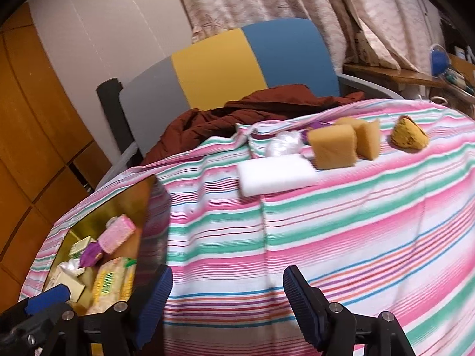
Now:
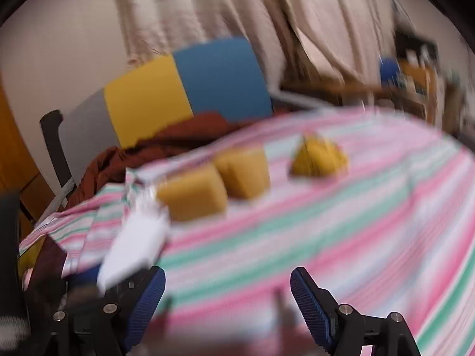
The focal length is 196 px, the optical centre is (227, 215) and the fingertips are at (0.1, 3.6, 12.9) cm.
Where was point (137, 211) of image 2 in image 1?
[274, 153]
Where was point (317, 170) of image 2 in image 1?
[412, 143]
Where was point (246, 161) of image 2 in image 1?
[370, 124]
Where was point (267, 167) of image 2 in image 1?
[380, 133]
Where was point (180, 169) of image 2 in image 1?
[302, 125]
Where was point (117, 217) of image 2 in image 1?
[238, 162]
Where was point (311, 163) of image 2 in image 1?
[408, 137]
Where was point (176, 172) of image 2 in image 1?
[298, 128]
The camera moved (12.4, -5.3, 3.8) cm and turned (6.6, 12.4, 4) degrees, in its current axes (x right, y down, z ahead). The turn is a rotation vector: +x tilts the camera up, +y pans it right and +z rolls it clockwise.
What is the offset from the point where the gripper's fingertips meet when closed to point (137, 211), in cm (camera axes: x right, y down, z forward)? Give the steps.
Same point in image 1: (274, 153)
Lens distortion: too large to triangulate
Estimated depth ≈ 23.8 cm
Right of the camera ≈ -11.7 cm
Down from the camera ≈ -0.6 cm
Offset = (right, down, depth) − fingertips = (-11.7, -0.6, 23.8) − (0.1, 3.6, 12.9) = (-11.8, -4.2, 10.9) cm
Between the fingers? no
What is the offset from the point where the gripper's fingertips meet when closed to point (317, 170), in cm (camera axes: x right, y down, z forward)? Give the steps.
Same point in image 1: (412, 143)
Lens distortion: too large to triangulate
Estimated depth ≈ 21.4 cm
Right of the camera ≈ 10.9 cm
Down from the camera ≈ -5.5 cm
Offset = (right, down, depth) − fingertips = (10.9, -5.5, 21.4) − (0.1, 3.6, 12.9) = (10.8, -9.1, 8.5) cm
Between the fingers? no
